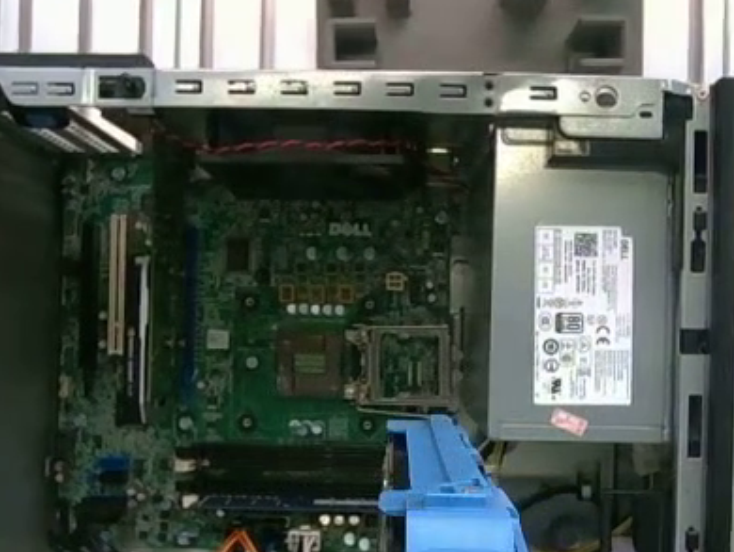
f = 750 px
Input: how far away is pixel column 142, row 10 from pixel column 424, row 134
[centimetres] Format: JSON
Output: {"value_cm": 25.7}
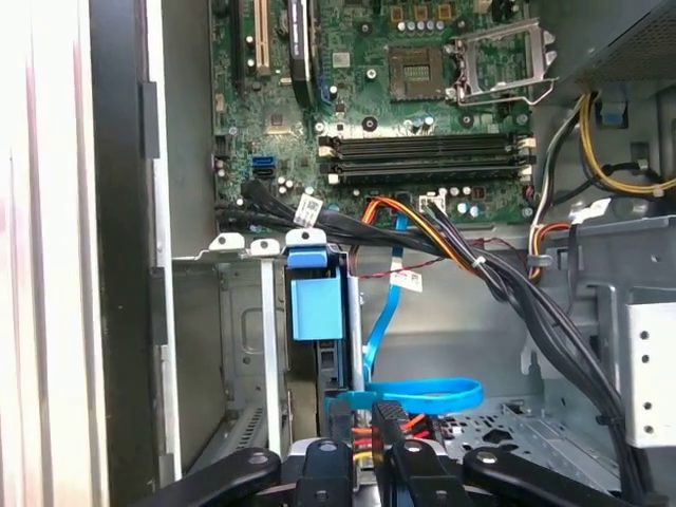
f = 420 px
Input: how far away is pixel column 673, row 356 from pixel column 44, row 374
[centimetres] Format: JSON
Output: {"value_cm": 25.8}
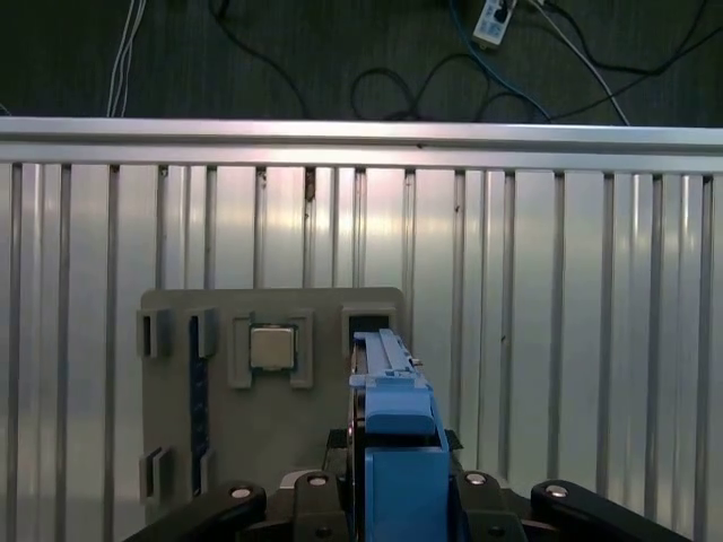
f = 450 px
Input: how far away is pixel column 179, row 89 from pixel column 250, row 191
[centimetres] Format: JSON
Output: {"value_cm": 104.1}
